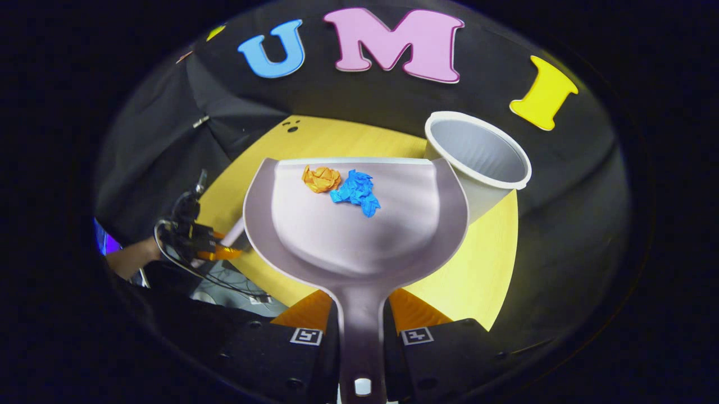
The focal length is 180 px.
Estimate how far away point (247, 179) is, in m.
0.51
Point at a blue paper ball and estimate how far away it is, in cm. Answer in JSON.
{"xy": [355, 192], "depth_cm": 17.1}
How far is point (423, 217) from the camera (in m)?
0.17
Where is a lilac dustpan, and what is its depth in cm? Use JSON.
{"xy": [359, 235], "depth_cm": 16.4}
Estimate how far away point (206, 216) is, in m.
0.47
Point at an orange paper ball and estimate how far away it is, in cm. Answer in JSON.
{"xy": [322, 178], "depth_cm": 17.4}
